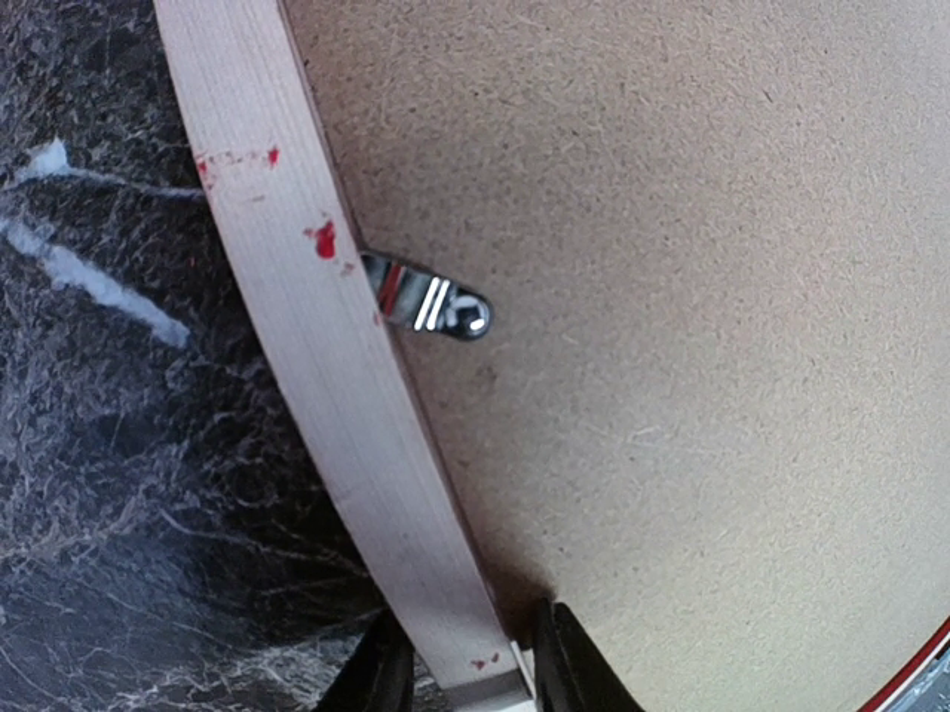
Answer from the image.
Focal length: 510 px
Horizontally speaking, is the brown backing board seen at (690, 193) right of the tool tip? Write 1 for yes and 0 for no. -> 1
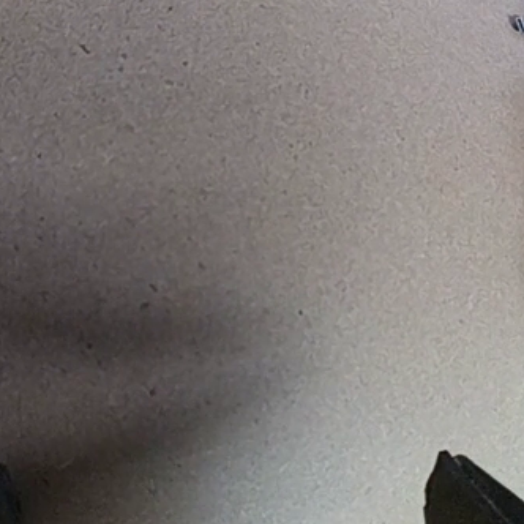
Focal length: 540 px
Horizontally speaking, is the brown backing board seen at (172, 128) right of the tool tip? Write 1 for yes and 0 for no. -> 0
